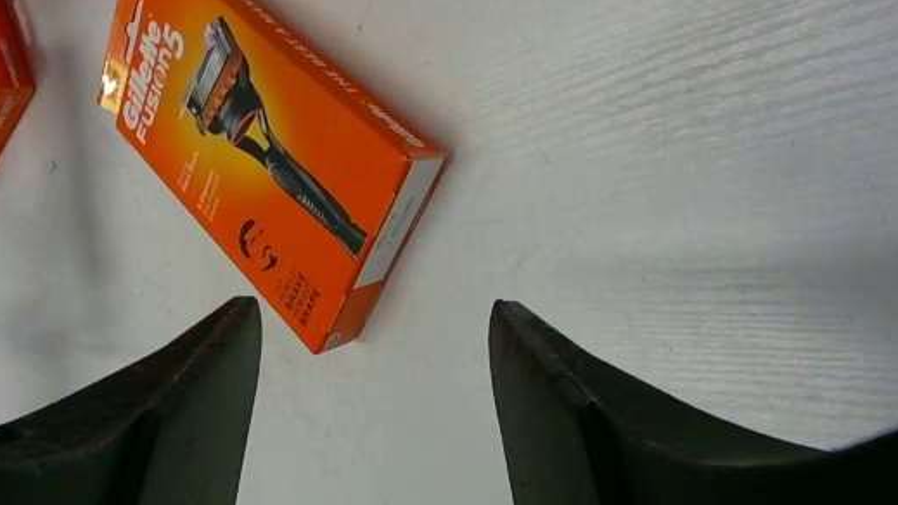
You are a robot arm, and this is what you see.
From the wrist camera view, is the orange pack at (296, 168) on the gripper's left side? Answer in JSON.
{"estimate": true}
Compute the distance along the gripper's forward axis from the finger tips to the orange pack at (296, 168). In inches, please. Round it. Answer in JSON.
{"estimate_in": 4}
